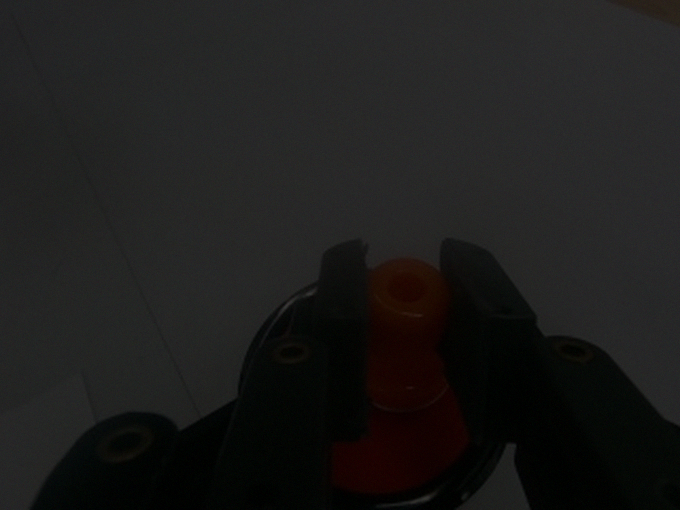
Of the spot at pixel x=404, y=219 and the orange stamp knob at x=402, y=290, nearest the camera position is the orange stamp knob at x=402, y=290.
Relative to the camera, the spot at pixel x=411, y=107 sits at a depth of twenty-one centimetres.
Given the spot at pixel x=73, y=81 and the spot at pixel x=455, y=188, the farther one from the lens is the spot at pixel x=73, y=81.
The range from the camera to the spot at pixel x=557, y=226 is sixteen centimetres.
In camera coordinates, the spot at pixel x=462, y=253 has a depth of nine centimetres.
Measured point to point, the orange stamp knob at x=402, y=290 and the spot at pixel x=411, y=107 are fourteen centimetres apart.
